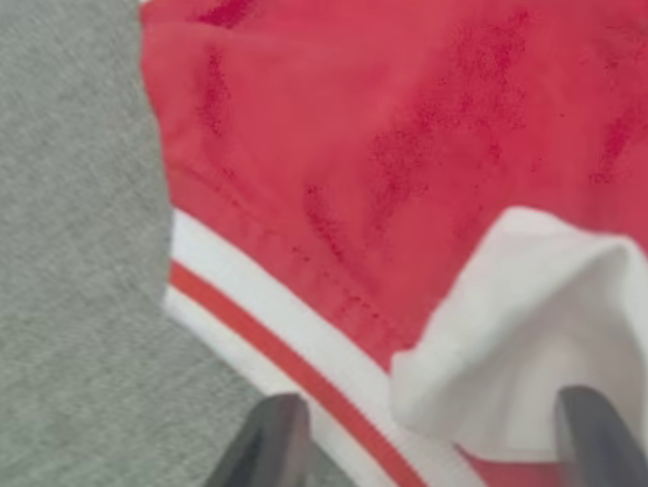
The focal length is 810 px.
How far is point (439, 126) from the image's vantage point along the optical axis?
134 mm

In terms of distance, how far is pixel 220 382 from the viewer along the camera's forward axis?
5.45 inches

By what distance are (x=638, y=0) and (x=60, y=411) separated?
125mm

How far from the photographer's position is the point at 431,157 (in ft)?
0.434

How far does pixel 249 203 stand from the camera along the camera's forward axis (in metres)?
0.132

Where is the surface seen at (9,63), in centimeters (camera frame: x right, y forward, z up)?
(-6.6, 19.4, 3.8)

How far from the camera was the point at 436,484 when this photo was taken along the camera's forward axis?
0.118 meters

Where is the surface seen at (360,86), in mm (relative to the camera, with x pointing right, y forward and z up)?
(7, 137, 25)

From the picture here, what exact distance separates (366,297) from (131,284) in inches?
1.94

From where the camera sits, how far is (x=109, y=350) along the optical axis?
0.486 ft

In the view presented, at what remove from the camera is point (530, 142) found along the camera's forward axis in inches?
5.18

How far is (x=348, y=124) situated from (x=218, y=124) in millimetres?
21

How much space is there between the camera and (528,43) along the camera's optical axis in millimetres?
139

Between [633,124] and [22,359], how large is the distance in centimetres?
11.4

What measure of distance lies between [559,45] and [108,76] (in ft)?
0.309

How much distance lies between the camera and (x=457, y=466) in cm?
11.8

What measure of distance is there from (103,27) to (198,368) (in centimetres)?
8.8

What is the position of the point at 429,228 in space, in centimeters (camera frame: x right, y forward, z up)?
(1.7, 12.8, 0.2)
